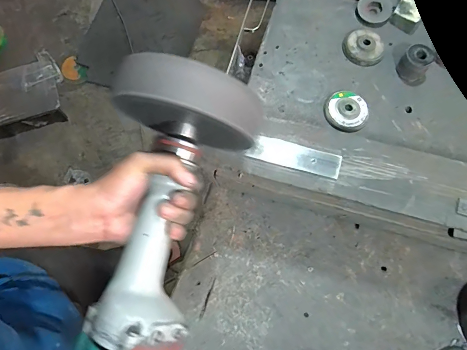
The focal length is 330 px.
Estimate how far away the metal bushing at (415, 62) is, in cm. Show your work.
Endpoints: (425, 45), (405, 83)
Real size ~ 8.5 cm
Apparent size = sqrt((425 - 405)**2 + (83 - 45)**2) = 43 px
Distance = focal length * real size / apparent size = 330 * 8.5 / 43 = 65.2 cm
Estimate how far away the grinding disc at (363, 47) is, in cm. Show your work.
Endpoints: (341, 47), (384, 47)
Real size ~ 8.8 cm
Apparent size = 384 - 341 = 43 px
Distance = focal length * real size / apparent size = 330 * 8.8 / 43 = 67.5 cm
